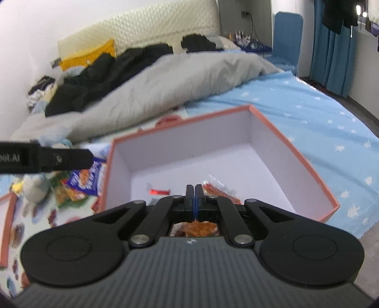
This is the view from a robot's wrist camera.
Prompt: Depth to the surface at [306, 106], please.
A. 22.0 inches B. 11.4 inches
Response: A.

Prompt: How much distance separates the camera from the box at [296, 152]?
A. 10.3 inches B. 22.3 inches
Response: A.

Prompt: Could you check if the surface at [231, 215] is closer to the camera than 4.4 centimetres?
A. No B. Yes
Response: A.

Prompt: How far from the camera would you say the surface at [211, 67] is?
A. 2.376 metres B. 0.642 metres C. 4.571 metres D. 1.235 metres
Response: B.

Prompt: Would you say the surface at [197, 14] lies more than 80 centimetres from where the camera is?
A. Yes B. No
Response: A.

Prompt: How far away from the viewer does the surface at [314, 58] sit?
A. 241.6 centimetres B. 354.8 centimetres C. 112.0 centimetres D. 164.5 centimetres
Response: D.

